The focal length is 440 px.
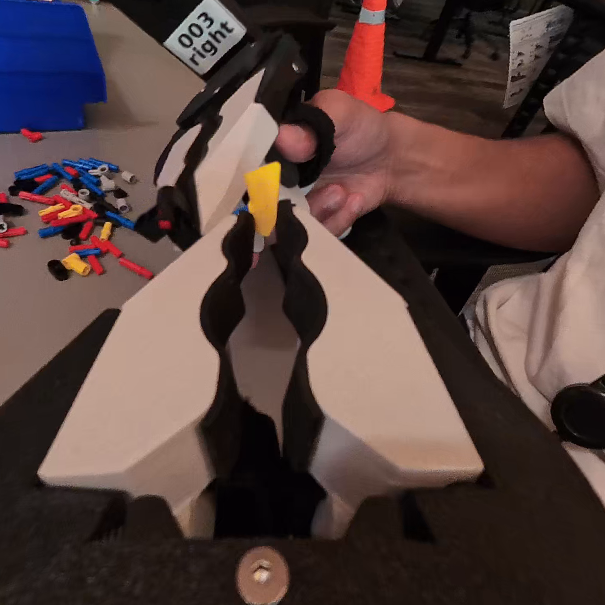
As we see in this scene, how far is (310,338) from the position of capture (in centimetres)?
10.9

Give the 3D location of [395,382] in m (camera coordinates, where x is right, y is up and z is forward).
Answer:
(0.016, -0.014, 0.082)

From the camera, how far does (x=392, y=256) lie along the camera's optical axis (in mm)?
313

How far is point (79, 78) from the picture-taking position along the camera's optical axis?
1.045 feet

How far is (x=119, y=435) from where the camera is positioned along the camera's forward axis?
0.069m

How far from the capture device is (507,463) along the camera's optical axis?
0.071 metres

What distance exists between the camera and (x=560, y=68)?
592mm

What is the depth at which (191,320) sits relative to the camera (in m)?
0.092

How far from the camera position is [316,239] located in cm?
11.8

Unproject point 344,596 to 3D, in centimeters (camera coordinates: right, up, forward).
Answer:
(0.4, -3.2, 5.1)

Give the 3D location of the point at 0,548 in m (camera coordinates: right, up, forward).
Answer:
(-0.038, -0.031, 0.055)

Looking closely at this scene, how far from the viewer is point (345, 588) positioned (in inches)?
2.04
